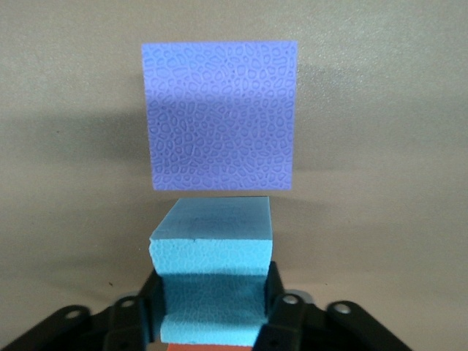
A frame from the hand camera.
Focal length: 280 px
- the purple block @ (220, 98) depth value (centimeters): 11
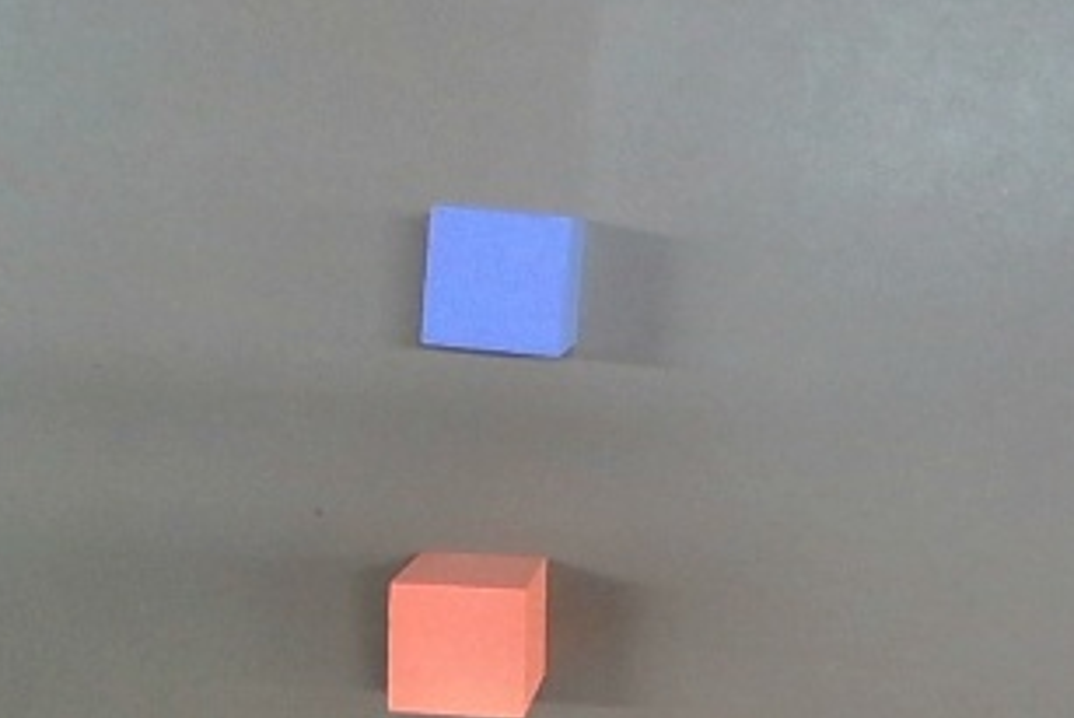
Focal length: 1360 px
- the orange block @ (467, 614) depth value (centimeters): 60
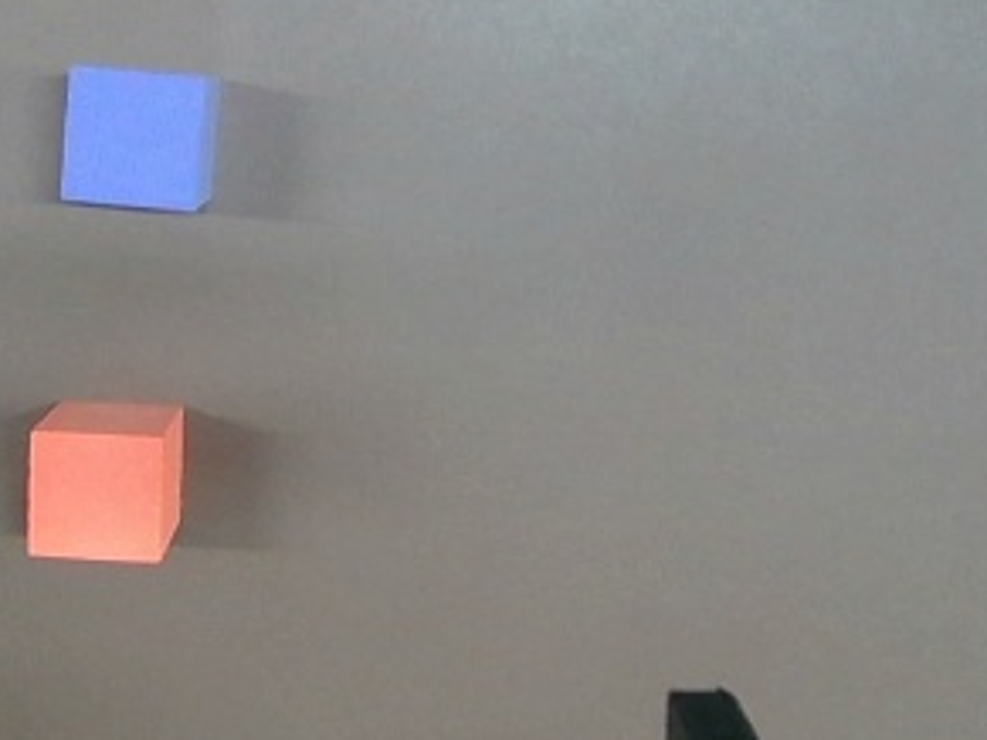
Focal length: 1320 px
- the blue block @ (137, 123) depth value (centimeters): 58
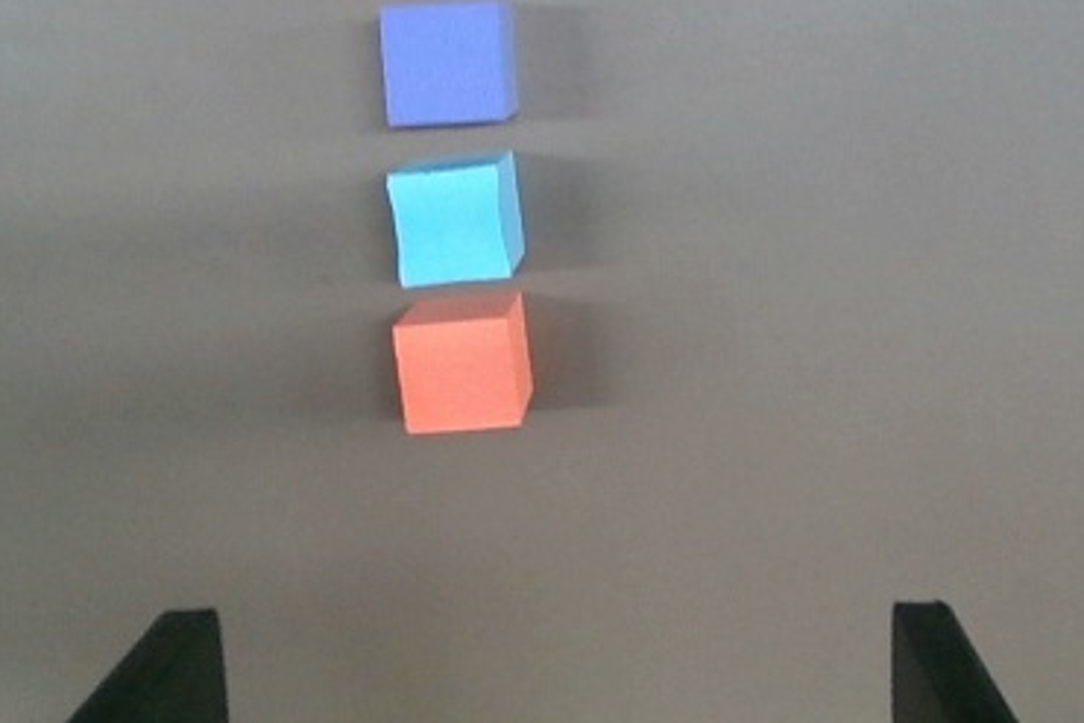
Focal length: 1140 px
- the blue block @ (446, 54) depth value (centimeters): 57
